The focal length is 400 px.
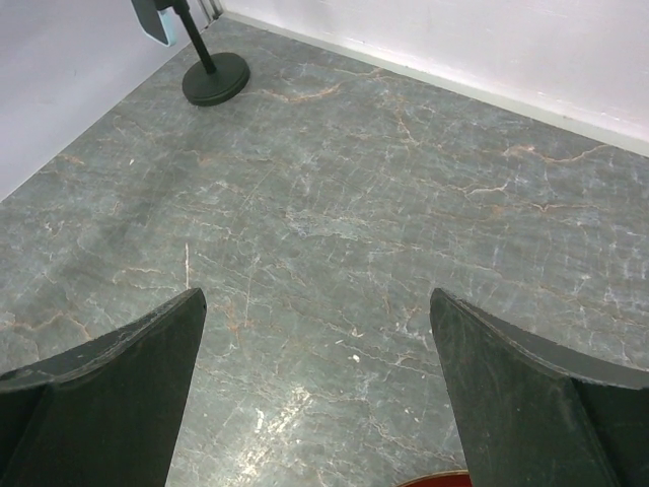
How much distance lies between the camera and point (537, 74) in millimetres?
459

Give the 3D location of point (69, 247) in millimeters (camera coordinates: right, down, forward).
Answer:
(-346, 4, 537)

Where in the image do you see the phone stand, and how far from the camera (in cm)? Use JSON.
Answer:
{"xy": [216, 80], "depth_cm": 62.5}

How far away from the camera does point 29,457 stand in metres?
0.06

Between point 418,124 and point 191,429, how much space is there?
0.43 meters

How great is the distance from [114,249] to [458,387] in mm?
507

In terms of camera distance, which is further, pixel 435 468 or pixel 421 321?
pixel 421 321

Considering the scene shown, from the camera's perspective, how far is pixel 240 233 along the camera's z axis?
48.1cm

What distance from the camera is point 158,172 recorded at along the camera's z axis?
0.57m

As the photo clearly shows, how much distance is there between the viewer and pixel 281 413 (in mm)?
367

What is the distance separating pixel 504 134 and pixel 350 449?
15.05 inches

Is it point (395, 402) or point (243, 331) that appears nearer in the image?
point (395, 402)

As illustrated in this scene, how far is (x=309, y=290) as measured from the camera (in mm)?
422

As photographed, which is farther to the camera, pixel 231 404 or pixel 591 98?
pixel 591 98

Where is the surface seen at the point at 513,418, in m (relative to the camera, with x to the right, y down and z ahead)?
(0.042, 0.039, 0.087)

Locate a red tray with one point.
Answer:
(436, 479)

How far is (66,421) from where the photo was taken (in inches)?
2.70

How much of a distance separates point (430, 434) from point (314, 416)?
102 millimetres

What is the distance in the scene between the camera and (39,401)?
0.06 metres
